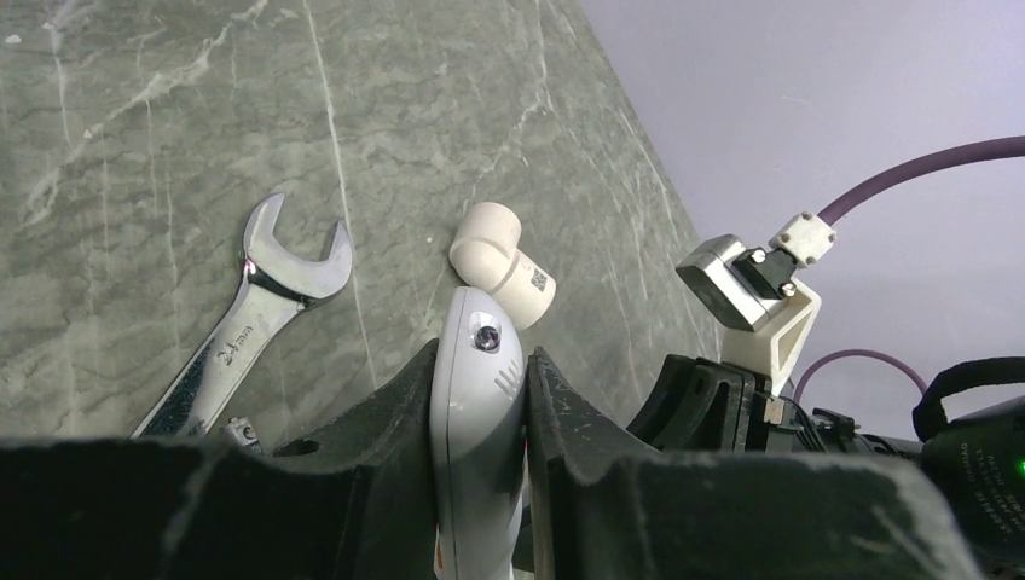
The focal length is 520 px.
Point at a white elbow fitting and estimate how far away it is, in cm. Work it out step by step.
Position in the image: (496, 268)
Edge pixels: (462, 222), (550, 302)
Apparent size = √((550 − 462)² + (302 − 222)²) = 119 px
Physical size ≈ 6.3 cm
Distance = focal length × physical size / apparent size = 520 × 6.3 / 119 = 27.5 cm
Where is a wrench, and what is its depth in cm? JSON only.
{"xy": [289, 284], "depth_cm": 20.8}
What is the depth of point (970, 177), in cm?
47.0
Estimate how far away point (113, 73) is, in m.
0.195
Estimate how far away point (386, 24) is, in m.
0.321
